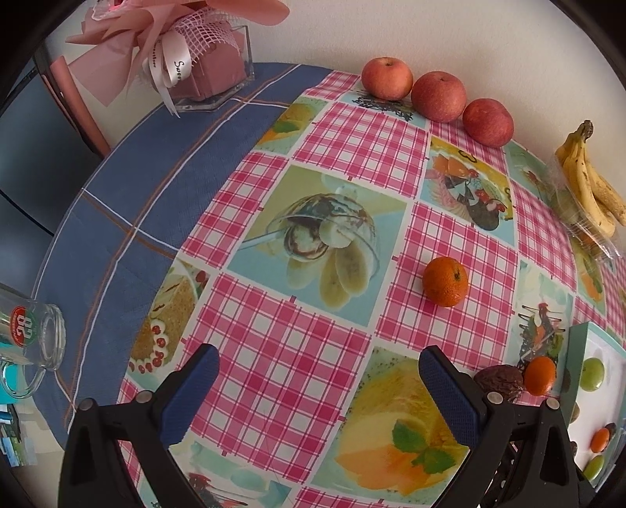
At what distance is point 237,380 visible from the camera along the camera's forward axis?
14.9cm

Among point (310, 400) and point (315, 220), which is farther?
point (315, 220)

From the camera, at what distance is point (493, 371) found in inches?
5.16

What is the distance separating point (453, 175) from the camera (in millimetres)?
205

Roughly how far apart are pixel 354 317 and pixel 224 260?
107 mm

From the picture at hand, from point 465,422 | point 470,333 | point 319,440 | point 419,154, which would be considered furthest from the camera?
point 419,154

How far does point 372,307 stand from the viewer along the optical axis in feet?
0.548

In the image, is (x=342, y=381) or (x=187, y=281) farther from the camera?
(x=187, y=281)

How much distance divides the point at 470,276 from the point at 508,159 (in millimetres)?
233

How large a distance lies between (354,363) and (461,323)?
9.1 centimetres

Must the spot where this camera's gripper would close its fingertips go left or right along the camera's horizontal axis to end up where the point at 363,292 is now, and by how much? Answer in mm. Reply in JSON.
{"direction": "right", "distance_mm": 34}

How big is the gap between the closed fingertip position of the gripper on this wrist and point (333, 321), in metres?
0.035

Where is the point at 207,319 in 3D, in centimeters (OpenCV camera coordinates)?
(-8.2, 3.3, 16.4)

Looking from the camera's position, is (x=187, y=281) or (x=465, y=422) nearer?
(x=465, y=422)

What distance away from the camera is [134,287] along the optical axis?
0.562ft

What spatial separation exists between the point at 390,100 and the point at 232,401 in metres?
0.389

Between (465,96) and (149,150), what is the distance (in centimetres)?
42.6

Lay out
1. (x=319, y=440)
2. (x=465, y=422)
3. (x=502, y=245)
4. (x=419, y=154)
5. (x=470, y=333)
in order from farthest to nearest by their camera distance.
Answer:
(x=419, y=154)
(x=502, y=245)
(x=470, y=333)
(x=319, y=440)
(x=465, y=422)

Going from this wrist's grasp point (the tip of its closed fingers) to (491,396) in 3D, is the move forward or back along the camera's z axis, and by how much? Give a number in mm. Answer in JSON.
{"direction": "back", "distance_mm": 69}

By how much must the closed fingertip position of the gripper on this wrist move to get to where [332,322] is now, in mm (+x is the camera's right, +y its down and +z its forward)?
(11, -2, 33)

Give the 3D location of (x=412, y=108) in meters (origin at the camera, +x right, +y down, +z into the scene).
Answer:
(0.134, -0.234, 0.257)

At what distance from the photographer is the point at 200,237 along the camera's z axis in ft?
0.612

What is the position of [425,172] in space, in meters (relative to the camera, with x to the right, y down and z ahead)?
(0.106, -0.101, 0.205)

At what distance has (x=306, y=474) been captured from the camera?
12.6 centimetres

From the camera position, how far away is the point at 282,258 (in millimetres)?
179

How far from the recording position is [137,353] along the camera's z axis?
0.152 m

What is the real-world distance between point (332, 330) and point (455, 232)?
0.450 feet
